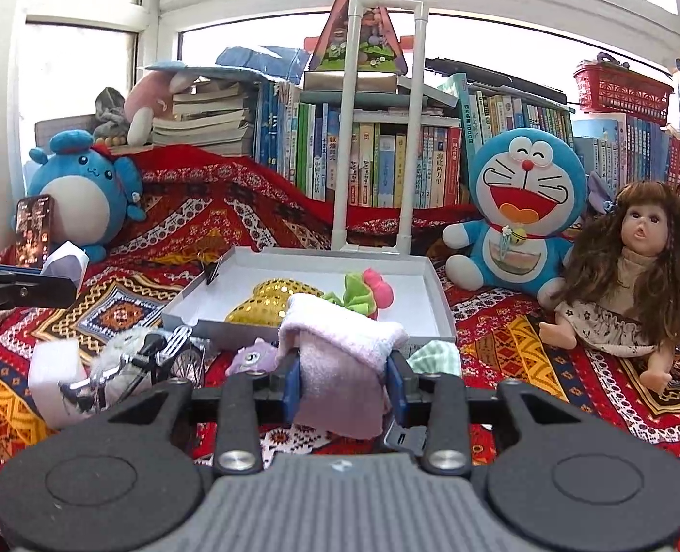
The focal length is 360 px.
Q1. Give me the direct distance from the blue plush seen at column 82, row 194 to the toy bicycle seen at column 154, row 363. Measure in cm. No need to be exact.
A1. 46 cm or so.

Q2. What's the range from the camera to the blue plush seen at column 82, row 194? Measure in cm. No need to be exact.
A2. Roughly 48 cm from the viewpoint.

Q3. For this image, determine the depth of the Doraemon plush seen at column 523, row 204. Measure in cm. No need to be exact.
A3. 42 cm.

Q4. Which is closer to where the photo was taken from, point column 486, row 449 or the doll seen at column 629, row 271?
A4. Pretty sure it's point column 486, row 449.

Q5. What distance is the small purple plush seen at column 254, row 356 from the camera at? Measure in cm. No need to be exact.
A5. 29 cm from the camera.

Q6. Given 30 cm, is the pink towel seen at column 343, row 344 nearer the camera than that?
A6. yes

